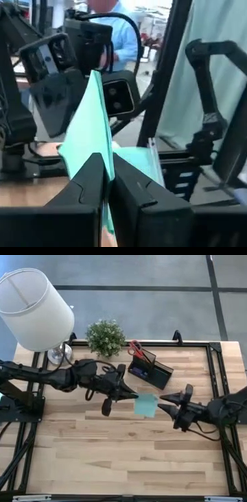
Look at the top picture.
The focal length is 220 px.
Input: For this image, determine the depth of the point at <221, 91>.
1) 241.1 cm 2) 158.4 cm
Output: 1) 241.1 cm
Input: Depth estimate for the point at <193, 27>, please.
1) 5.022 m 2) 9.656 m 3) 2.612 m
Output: 3) 2.612 m
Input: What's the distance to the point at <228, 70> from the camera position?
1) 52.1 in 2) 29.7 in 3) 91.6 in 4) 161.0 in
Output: 3) 91.6 in
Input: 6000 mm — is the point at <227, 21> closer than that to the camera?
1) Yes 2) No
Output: 1) Yes
